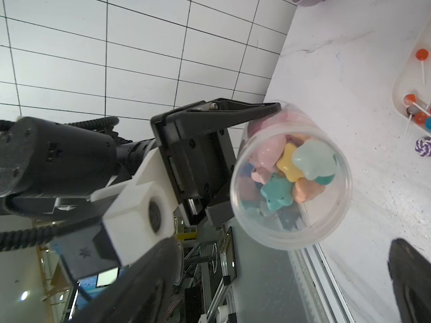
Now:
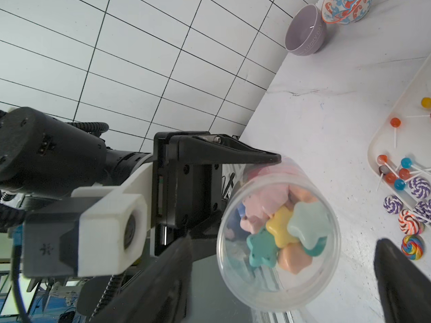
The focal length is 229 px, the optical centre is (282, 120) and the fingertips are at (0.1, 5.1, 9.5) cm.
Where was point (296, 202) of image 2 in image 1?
[301, 143]
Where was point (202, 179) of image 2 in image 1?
[211, 148]
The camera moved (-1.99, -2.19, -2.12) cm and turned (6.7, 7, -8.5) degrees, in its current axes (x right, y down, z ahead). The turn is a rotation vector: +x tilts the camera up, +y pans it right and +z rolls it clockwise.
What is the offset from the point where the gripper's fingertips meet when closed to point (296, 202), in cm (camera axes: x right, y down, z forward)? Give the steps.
In image 1: (301, 143)
Lens distortion: small
Corrected for the turn = (301, 143) rotated by (-6.7, -7, 8.5) degrees = (267, 171)
Shift in y = 171 - 202 = -31 px
Pixels from centre = 171 - 120 = 51 px
Depth = (focal length * move down - pixels from centre * move ahead) / shift = (229 * (-2.19) - 51 * (-2.12)) / (-31) = (-501.51 - (-108.12)) / (-31) = -393.39 / (-31) = 12.7 cm
Right of the camera ≈ 0.8 cm
Down from the camera ≈ 4.2 cm
From the fingertips = (right, down, depth) - fingertips = (0.8, 4.2, 12.7) - (0.1, 5.1, 9.5) = (0.7, -0.9, 3.2) cm
If I closed now, would that point be between the fingertips? no
